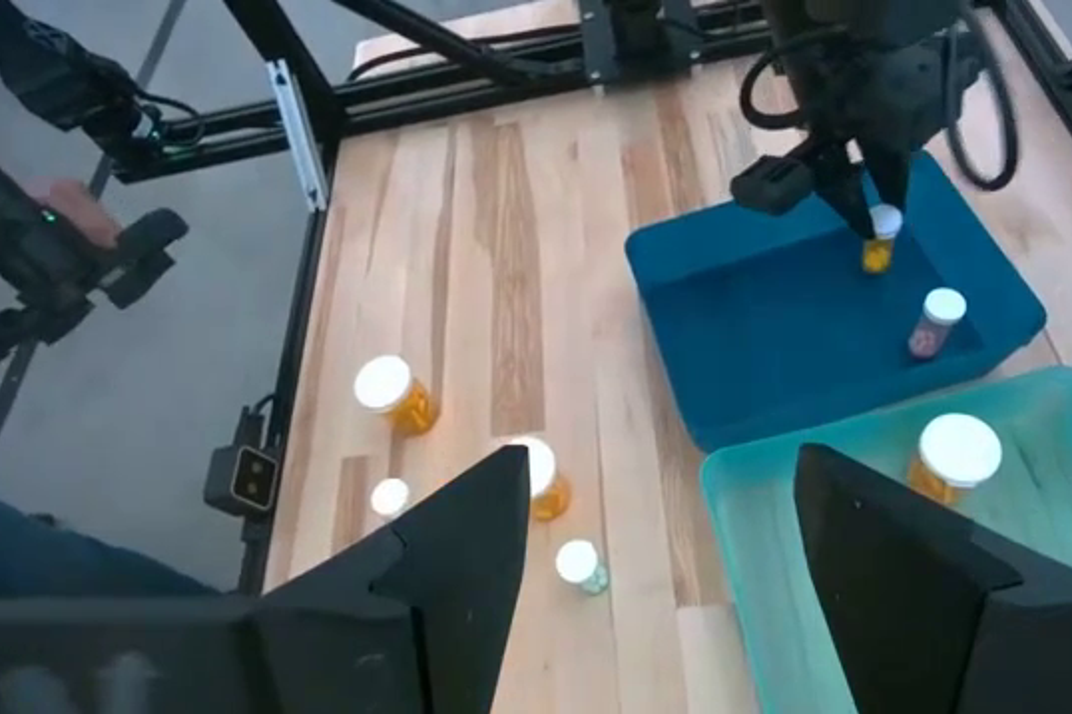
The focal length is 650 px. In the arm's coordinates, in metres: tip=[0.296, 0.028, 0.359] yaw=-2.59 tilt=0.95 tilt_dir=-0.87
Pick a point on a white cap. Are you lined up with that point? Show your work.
White cap: pixel (961, 449)
Where the gripper would land if it went straight down: (734, 700)
Offset right in the image ≈ 0.154 m
Offset up in the image ≈ 0.128 m
Image right, in the arm's axes = (cos(yaw), sin(yaw)) = (cos(-2.59), sin(-2.59)) = (-0.852, -0.524)
Image up, in the arm's axes = (-sin(yaw), cos(yaw)) = (0.524, -0.852)
Move = offset right × image right + offset up × image up = 0.154 × (-0.852, -0.524) + 0.128 × (0.524, -0.852) = (-0.064, -0.190) m
Goal = tip + move = (0.296, 0.028) + (-0.064, -0.190) = (0.232, -0.162) m
Length of the move = √((-0.064)² + (-0.190)²) = 0.200 m
Lined up (within 0.02 m)? 0.200 ≥ 0.02, so no
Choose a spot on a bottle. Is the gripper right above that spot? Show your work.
Bottle: pixel (885, 216)
Where the gripper would land if it went straight down: (734, 700)
Offset right in the image ≈ 0.149 m
Offset up in the image ≈ 0.315 m
Image right, in the arm's axes = (cos(yaw), sin(yaw)) = (cos(-2.59), sin(-2.59)) = (-0.852, -0.524)
Image up, in the arm's axes = (-sin(yaw), cos(yaw)) = (0.524, -0.852)
Move = offset right × image right + offset up × image up = 0.149 × (-0.852, -0.524) + 0.315 × (0.524, -0.852) = (0.038, -0.346) m
Goal = tip + move = (0.296, 0.028) + (0.038, -0.346) = (0.334, -0.318) m
Length of the move = √(0.038² + (-0.346)²) = 0.348 m
Lined up (within 0.02 m)? 0.348 ≥ 0.02, so no
